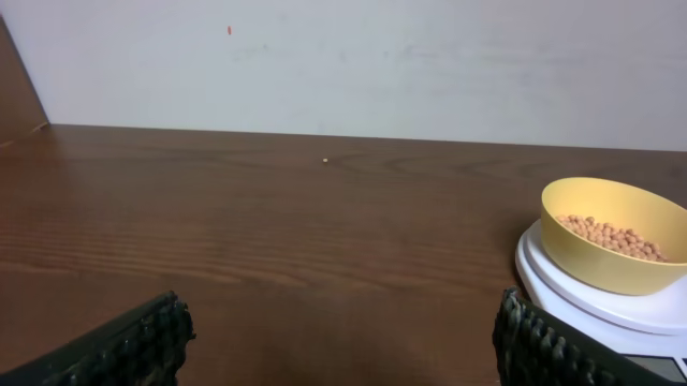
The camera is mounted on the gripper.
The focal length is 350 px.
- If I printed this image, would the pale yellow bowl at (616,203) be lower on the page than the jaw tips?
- No.
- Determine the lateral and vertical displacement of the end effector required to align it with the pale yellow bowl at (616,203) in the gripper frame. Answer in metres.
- Aligning the claw with the pale yellow bowl at (616,203) in the gripper's own frame takes 0.253 metres to the right and 0.078 metres down.
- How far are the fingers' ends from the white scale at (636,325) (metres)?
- I estimate 0.274 metres.
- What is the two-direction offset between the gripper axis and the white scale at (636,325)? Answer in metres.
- In the end effector's frame, pointing the fingers straight at the white scale at (636,325) calls for a shift of 0.214 metres to the right and 0.127 metres down.
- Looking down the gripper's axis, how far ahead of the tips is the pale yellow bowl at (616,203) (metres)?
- The pale yellow bowl at (616,203) is 0.217 metres ahead.
